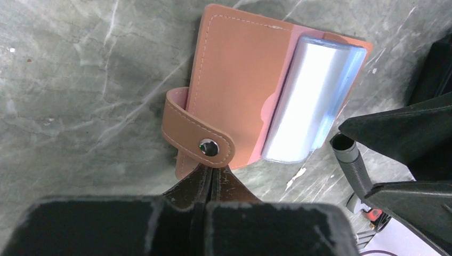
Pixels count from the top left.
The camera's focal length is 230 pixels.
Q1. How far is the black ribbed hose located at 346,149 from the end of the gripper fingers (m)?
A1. roughly 0.170m

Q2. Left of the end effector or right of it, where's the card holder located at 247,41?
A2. right

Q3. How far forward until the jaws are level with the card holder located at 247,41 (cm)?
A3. roughly 3.2cm

